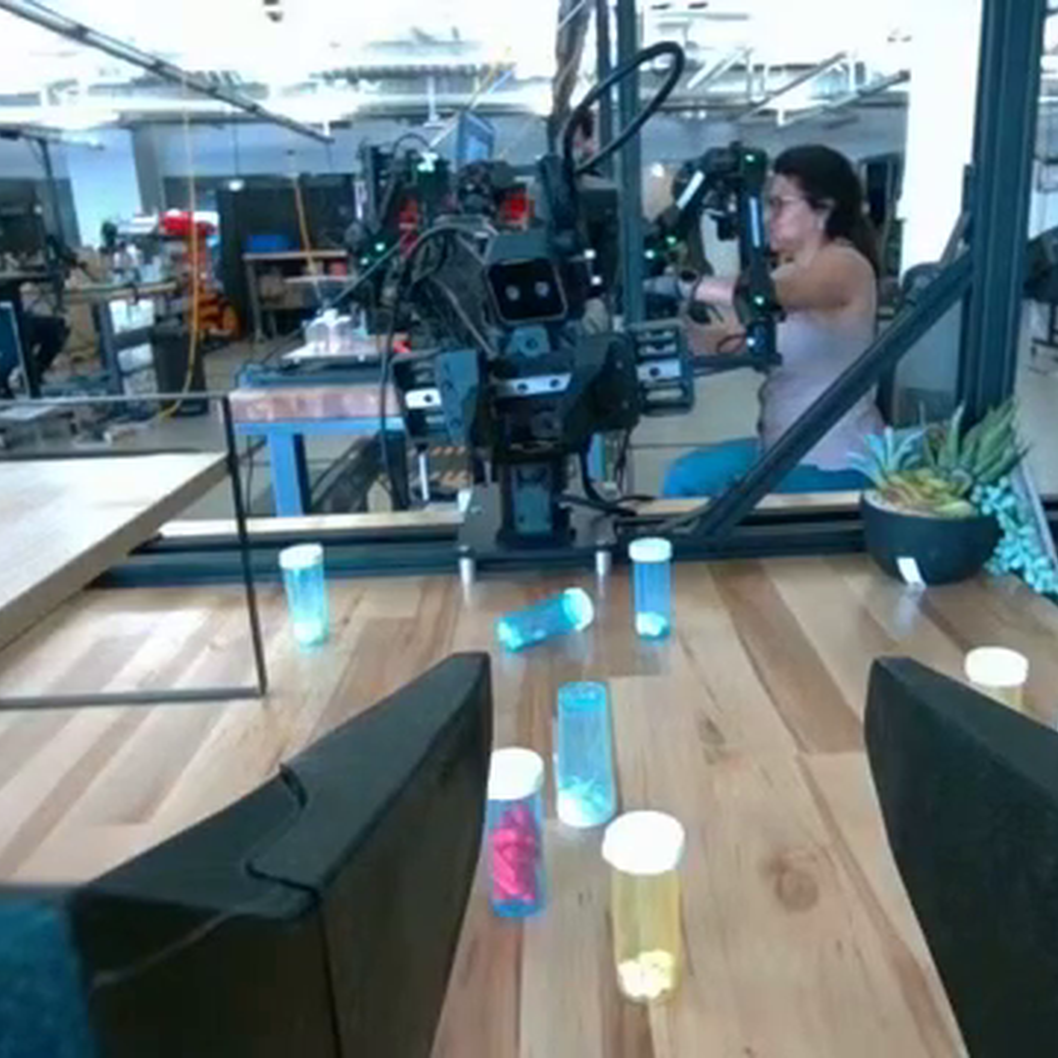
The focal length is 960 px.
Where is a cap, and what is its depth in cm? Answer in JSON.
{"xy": [642, 847], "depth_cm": 31.6}
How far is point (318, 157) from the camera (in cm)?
431.0
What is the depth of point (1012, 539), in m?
0.68
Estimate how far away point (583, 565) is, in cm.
75.3
